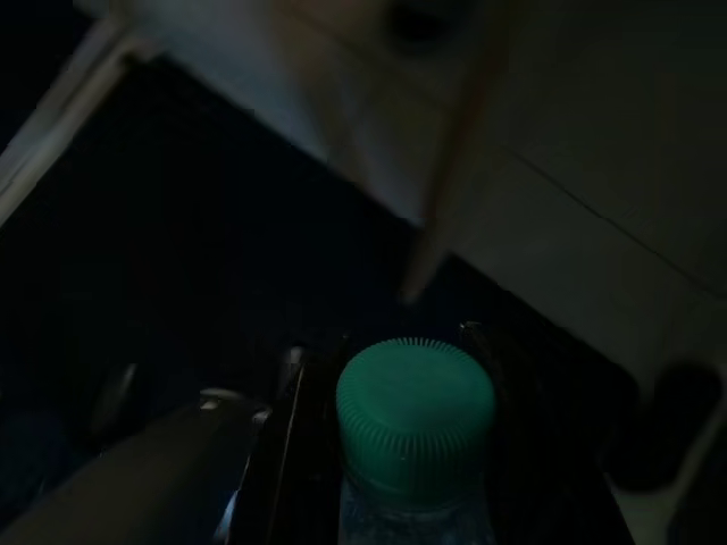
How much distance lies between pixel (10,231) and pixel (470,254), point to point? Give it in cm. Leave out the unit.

63.6

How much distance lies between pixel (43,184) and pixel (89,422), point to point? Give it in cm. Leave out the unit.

34.3

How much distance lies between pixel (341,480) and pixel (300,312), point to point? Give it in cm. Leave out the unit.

53.9

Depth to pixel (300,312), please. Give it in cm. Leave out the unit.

60.8

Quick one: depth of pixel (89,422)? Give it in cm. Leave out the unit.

58.0

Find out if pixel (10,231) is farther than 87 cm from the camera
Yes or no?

no

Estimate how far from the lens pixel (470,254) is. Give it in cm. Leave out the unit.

56.9

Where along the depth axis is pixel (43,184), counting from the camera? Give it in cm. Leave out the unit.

65.3

